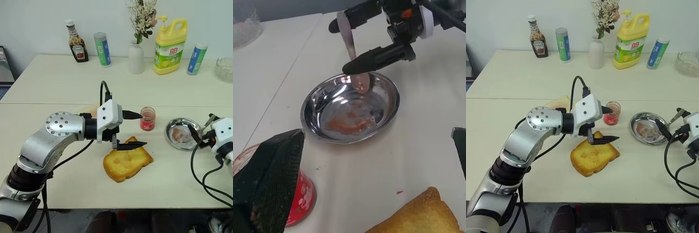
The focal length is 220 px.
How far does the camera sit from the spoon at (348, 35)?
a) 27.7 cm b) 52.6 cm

a

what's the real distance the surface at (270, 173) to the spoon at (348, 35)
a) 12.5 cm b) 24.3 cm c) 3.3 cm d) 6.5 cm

b

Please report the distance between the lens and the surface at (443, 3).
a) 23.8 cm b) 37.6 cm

a

